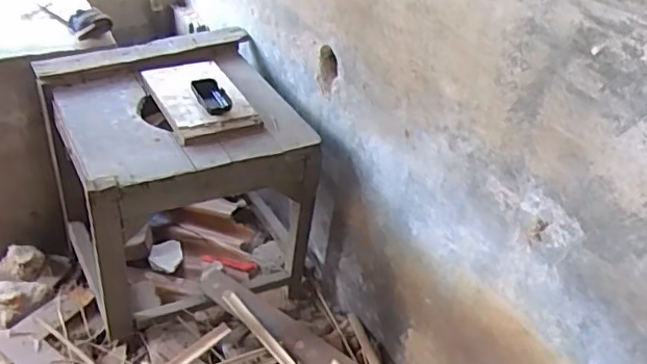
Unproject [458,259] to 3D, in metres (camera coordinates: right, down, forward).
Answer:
(0.216, 0.124, 0.970)

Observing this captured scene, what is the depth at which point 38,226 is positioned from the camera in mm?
1327

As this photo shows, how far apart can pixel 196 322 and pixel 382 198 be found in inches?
18.85

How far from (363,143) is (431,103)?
0.20 m

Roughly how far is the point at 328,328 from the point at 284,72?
554mm

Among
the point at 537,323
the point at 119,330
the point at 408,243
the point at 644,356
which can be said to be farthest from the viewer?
the point at 119,330

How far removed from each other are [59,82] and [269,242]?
0.58 meters

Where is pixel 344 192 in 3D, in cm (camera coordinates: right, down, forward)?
(4.2, 2.2, 121.3)

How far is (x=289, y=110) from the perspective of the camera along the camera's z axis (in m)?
1.19

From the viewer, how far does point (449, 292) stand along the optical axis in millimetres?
1016

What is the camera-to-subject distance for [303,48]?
46.56 inches

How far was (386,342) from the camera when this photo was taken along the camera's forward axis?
1.21 meters

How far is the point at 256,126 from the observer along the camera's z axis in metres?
1.13

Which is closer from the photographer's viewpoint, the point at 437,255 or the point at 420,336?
the point at 437,255

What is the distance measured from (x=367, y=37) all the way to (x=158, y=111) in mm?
430

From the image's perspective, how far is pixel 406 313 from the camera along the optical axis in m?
1.14

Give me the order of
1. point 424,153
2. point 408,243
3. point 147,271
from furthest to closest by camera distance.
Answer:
point 147,271 > point 408,243 > point 424,153

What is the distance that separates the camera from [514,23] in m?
0.74

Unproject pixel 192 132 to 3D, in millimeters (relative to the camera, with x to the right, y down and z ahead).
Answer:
(-229, -87, 1061)

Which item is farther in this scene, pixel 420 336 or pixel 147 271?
pixel 147 271

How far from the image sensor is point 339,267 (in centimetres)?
132.4

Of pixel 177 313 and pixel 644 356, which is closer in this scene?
pixel 644 356

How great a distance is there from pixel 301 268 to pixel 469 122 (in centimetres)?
62.6
